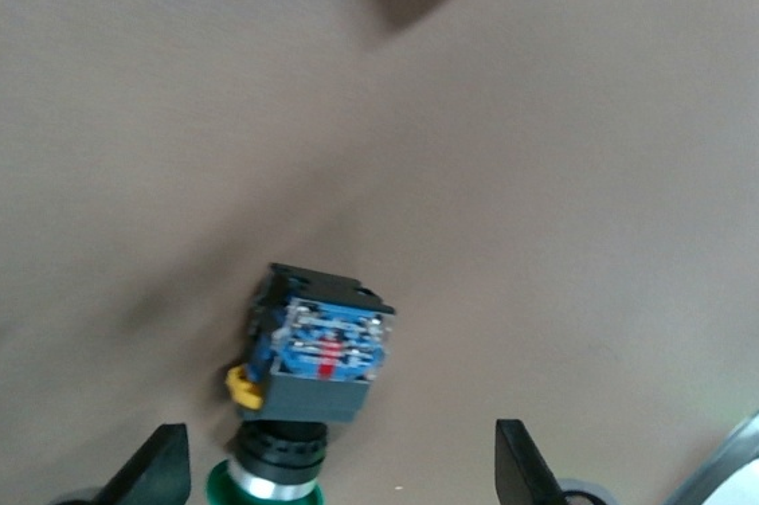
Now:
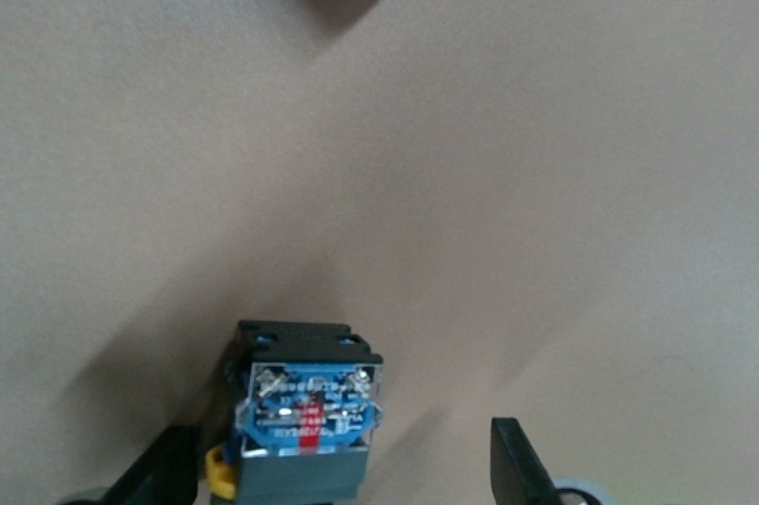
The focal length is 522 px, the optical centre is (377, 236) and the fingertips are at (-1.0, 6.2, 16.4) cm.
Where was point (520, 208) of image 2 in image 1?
[511, 203]
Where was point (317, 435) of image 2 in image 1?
[333, 365]
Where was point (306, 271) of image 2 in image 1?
[332, 229]
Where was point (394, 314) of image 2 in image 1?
[396, 277]
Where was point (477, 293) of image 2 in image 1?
[464, 269]
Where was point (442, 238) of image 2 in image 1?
[446, 218]
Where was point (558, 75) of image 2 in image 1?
[561, 96]
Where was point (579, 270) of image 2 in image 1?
[546, 263]
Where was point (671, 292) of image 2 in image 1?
[613, 293]
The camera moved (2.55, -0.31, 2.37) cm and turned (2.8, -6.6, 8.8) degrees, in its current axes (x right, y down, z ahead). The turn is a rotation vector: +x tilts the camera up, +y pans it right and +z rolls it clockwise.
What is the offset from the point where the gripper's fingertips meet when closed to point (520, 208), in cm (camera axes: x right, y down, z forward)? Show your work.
Match in image 1: (511, 203)
Lens distortion: small
Corrected for the turn = (511, 203) rotated by (-2.8, 6.6, -8.8) degrees = (572, 202)
Disparity in x = 572 - 520 = 52 px
Pixels from centre = 572 - 377 = 195 px
Depth = (focal length * move right - pixels from centre * move ahead) / disparity = (522 * 2.55 - 195 * 2.37) / 52 = (1331.1 - 462.15) / 52 = 868.95 / 52 = 16.7 cm
Right of the camera = (x - centre x) * depth / focal length = (520 - 377) * 16.7 / 522 = 4.6 cm
Down from the camera = (y - centre y) * depth / focal length = (208 - 236) * 16.7 / 522 = -0.9 cm
From the fingertips = (right, down, depth) - fingertips = (4.6, -0.9, 16.7) - (-1.0, 6.2, 16.4) = (5.6, -7.1, 0.3) cm
Would the fingertips close on that exact spot? no
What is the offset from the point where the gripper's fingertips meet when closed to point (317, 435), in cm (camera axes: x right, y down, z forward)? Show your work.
Match in image 1: (333, 365)
Lens distortion: small
Corrected for the turn = (333, 365) rotated by (-2.8, 6.6, -8.8) degrees = (415, 393)
Disparity in x = 415 - 317 = 98 px
Pixels from centre = 415 - 377 = 38 px
Depth = (focal length * move right - pixels from centre * move ahead) / disparity = (522 * 2.55 - 38 * 2.37) / 98 = (1331.1 - 90.06) / 98 = 1241.04 / 98 = 12.7 cm
Right of the camera = (x - centre x) * depth / focal length = (317 - 377) * 12.7 / 522 = -1.5 cm
Down from the camera = (y - centre y) * depth / focal length = (435 - 236) * 12.7 / 522 = 4.8 cm
From the fingertips = (right, down, depth) - fingertips = (-1.5, 4.8, 12.7) - (-1.0, 6.2, 16.4) = (-0.5, -1.4, -3.7) cm
Would the fingertips close on that exact spot? maybe
